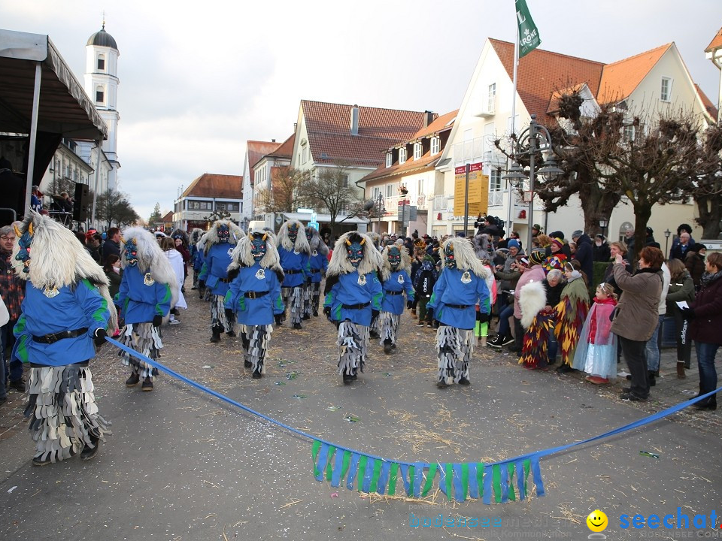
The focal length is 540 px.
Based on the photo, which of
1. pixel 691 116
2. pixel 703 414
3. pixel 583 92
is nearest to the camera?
pixel 703 414

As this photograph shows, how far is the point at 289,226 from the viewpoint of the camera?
11640 mm

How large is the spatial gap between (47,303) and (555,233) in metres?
7.94

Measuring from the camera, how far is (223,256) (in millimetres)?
10175

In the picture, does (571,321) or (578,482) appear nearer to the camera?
(578,482)

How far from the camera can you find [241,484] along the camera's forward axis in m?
4.19

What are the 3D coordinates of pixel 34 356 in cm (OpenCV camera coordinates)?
(-269, 71, 441)

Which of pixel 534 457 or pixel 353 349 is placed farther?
pixel 353 349

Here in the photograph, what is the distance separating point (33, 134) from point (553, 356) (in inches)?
326

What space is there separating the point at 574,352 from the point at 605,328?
2.21 ft

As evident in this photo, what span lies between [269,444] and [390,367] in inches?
139

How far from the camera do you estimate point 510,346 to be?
9593 mm

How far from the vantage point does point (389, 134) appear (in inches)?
2010

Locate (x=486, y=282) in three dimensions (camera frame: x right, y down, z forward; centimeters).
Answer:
(180, 18, 772)

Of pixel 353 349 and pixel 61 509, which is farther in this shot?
pixel 353 349

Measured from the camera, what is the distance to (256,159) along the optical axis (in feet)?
254

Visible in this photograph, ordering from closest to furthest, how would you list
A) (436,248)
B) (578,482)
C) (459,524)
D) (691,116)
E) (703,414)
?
(459,524) → (578,482) → (703,414) → (436,248) → (691,116)

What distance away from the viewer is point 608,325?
24.2 feet

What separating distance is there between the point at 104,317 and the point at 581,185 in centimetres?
1751

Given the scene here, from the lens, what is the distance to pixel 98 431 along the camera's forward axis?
462cm

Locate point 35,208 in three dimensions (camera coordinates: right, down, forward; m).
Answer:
(-6.15, -1.17, 10.12)

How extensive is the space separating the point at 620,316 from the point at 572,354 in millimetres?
1339

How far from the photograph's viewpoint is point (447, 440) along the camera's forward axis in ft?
17.0
